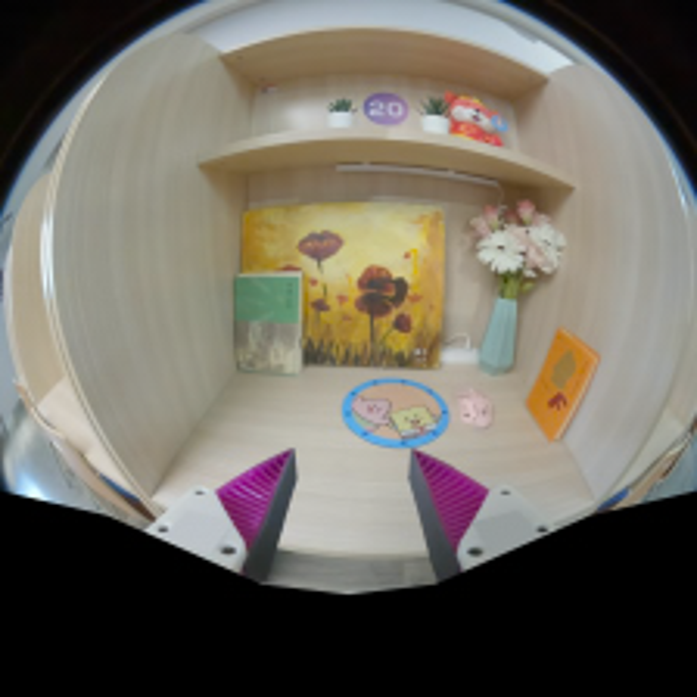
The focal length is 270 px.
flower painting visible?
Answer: Yep.
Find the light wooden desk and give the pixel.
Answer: (328, 446)
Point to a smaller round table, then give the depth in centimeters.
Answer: No smaller round table in this image.
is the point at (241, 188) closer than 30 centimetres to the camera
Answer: Nope.
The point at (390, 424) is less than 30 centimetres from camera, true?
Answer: Nope.
